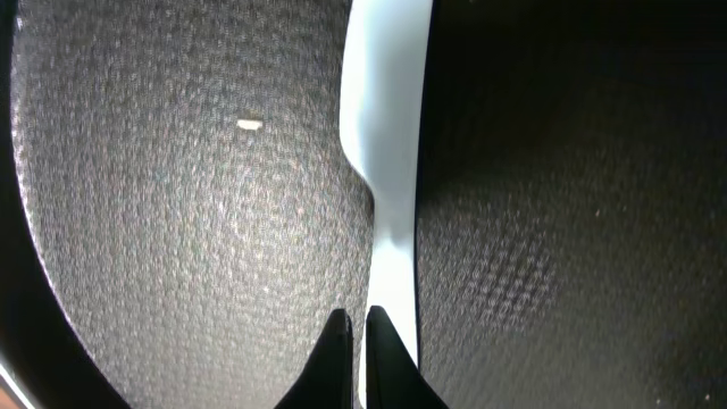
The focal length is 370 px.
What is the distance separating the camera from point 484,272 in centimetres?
12.3

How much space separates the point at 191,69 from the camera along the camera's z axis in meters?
0.10

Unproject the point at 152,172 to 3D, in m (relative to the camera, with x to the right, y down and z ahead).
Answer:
(-0.066, -0.010, 0.116)

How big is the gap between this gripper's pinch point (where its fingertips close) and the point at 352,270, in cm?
3.4

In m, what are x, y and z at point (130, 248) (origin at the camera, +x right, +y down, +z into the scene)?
(-0.080, 0.016, 0.127)

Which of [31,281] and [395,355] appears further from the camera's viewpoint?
[31,281]

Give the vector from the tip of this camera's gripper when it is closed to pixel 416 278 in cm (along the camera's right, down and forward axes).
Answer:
(1.9, -0.9, 3.1)

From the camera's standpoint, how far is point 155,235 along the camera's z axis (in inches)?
4.92

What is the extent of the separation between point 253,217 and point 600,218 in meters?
0.11

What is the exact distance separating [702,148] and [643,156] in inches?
0.62

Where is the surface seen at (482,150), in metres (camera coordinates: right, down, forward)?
(0.036, -0.015, 0.108)

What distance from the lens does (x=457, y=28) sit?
96mm

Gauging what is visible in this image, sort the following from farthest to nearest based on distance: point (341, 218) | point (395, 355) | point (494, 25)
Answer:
point (341, 218), point (494, 25), point (395, 355)

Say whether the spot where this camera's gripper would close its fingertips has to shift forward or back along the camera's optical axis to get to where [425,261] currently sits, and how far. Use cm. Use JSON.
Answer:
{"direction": "forward", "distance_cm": 2.9}

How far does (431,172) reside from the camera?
0.365ft

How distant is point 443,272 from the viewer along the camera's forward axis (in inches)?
4.90

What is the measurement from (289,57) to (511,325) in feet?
0.38

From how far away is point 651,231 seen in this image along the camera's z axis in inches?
4.53

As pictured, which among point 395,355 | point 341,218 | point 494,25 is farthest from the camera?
point 341,218

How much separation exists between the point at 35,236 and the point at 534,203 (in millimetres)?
168

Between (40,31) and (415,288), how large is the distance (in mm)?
135

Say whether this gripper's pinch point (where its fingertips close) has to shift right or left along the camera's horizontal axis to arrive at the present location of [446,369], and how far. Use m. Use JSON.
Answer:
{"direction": "right", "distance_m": 0.034}

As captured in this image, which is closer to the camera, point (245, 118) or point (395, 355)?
point (395, 355)

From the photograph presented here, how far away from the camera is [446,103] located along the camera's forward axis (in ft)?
0.34

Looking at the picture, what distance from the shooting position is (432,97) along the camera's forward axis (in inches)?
4.04

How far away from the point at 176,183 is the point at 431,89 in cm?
8.4

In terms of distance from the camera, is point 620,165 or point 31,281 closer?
point 620,165
